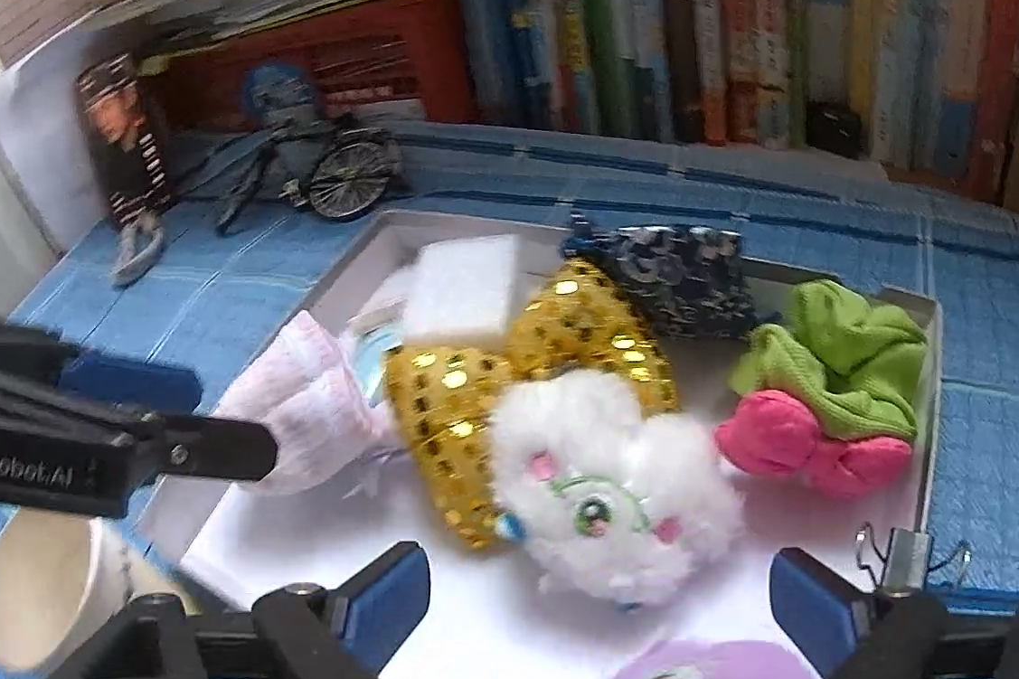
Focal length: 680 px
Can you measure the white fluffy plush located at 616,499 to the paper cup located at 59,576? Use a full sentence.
The distance of the white fluffy plush located at 616,499 from the paper cup located at 59,576 is about 0.225 m.
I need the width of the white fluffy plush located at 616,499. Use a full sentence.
The white fluffy plush located at 616,499 has a width of 0.078 m.
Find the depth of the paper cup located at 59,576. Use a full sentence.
The camera depth at the paper cup located at 59,576 is 0.194 m.
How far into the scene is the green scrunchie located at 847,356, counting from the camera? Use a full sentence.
In this image, the depth of the green scrunchie located at 847,356 is roughly 0.237 m.
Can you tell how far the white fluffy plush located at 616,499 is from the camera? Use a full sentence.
In this image, the depth of the white fluffy plush located at 616,499 is roughly 0.220 m.
